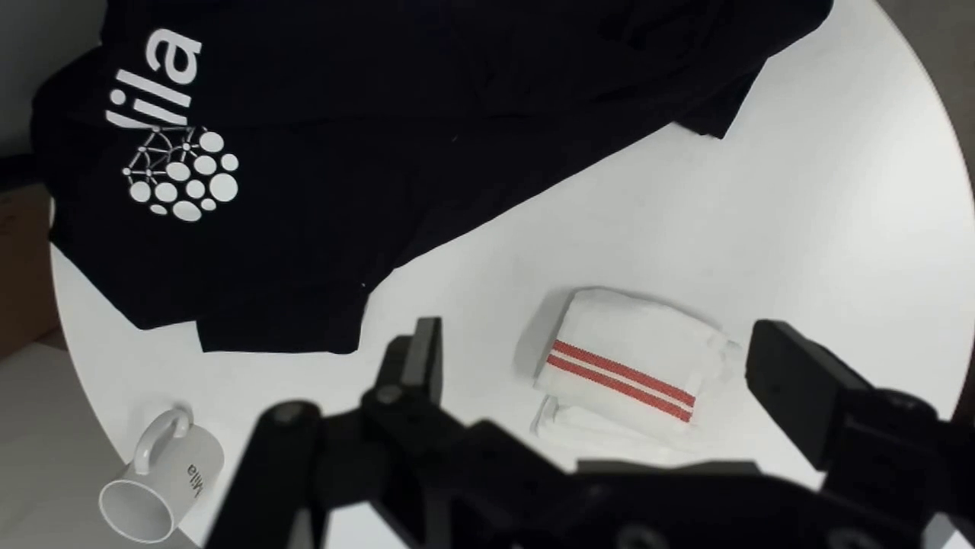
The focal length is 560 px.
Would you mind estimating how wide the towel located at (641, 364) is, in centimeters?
18.4 centimeters.
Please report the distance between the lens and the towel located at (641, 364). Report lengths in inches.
20.4 inches.
